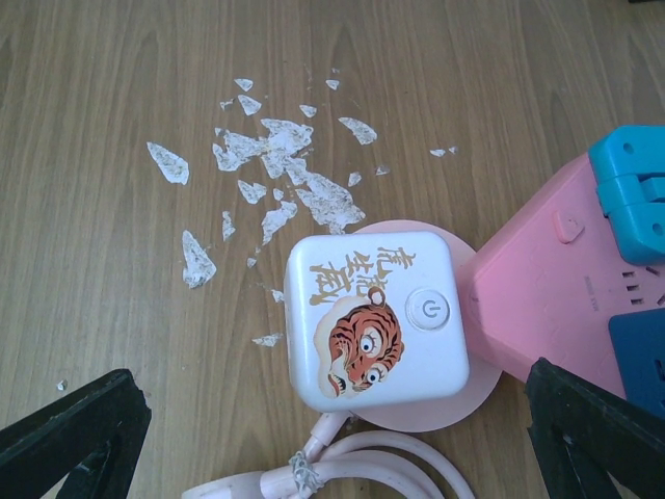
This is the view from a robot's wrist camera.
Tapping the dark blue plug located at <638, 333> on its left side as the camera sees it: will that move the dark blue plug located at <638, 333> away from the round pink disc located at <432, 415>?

Yes.

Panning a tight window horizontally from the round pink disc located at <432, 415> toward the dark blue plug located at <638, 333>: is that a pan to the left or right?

Right.

